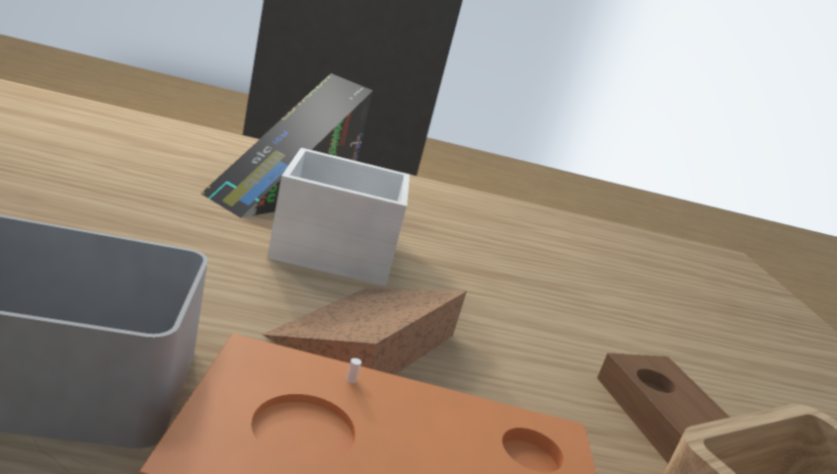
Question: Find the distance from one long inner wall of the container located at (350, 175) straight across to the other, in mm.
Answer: 62

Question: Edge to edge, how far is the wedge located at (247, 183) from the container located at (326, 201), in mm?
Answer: 17

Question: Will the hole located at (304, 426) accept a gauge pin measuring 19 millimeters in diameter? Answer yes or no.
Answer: yes

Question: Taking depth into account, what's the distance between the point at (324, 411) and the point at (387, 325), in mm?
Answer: 77

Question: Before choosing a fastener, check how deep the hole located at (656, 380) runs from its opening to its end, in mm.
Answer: 9

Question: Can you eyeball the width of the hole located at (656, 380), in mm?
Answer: 23

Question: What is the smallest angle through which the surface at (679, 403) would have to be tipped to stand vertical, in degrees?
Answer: 90

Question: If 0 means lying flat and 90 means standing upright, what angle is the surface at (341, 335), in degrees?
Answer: 25

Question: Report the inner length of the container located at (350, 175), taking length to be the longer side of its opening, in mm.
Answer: 74

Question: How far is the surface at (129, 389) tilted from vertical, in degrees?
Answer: 0

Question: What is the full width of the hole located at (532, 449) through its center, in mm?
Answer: 28

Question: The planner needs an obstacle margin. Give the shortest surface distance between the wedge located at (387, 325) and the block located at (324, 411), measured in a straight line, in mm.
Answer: 12

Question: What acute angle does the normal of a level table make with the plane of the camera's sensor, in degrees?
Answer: 21

